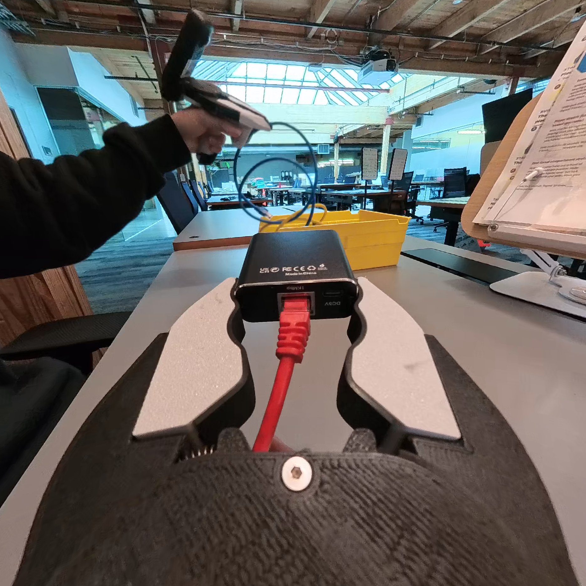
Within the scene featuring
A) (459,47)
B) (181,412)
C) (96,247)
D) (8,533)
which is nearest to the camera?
(181,412)

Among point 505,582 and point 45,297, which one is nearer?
point 505,582

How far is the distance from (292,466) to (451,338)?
0.310m

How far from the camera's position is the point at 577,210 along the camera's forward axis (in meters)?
0.298

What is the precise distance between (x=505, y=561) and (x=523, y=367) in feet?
0.939

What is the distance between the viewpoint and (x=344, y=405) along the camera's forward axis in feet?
0.252

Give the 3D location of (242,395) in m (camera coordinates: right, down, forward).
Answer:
(-0.014, 0.029, 0.071)

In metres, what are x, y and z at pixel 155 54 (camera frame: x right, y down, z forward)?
(-2.147, -3.745, 4.085)

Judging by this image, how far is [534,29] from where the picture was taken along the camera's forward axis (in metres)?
4.639

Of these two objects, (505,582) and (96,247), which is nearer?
(505,582)

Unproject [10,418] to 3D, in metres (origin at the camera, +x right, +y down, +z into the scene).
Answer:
(-0.235, 0.105, 0.215)

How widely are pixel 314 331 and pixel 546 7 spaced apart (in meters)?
7.259

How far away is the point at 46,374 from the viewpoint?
27.3cm

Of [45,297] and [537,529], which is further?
[45,297]

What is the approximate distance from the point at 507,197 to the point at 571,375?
26.2cm

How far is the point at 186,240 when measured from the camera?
80.1 cm

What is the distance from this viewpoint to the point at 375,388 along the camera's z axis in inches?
2.76

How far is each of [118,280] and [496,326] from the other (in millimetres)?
3421

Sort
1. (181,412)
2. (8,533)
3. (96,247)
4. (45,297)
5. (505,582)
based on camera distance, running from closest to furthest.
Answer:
1. (505,582)
2. (181,412)
3. (8,533)
4. (96,247)
5. (45,297)

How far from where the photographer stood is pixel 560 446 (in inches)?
6.77

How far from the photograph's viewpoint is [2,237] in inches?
13.02

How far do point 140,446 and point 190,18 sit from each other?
529 mm

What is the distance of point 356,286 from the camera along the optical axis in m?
0.107
